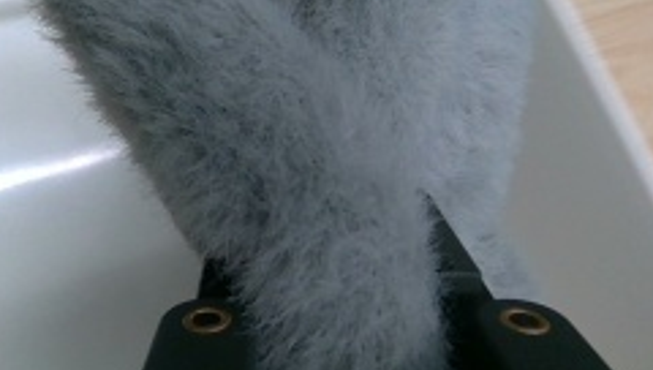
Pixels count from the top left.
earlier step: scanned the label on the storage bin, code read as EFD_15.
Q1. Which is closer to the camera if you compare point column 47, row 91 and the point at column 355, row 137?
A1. point at column 355, row 137

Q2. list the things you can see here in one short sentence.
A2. there's a grey furry item, black gripper fingers with brass-coloured eyelets, a white surface around them and a bit of light wood in the corner.

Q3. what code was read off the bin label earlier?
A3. the code read was EFD_15.

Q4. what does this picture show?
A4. a close-up of something grey and fuzzy right by a black gripper, with a white, smooth-sided container or surface around it.

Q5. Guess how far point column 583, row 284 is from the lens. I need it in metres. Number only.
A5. 0.268

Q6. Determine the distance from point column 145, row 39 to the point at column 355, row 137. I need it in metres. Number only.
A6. 0.031

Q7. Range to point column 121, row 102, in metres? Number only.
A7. 0.079

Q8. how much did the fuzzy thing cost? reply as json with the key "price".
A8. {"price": "can't tell from the photo"}

